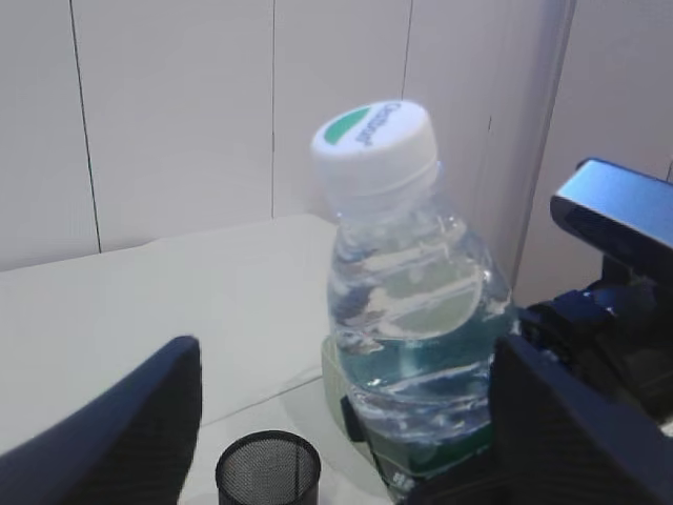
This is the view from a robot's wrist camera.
is the surface at [233, 123] more distant from the lens than the surface at [534, 127]
(yes/no)
No

Which of the surface at [6, 222] or the surface at [270, 53] is the shorter distance from the camera?
The surface at [6, 222]

Where along the depth axis is the surface at [500, 144], counting from the camera in millimeters?
Roughly 1528 millimeters

How much further from the camera does the surface at [470, 88] appear to be than the surface at [124, 234] in millimeters?
Roughly 383 millimeters

Quick check: how far is the surface at [233, 123] from the surface at [500, 144] in millimeters?
Roughly 856 millimeters

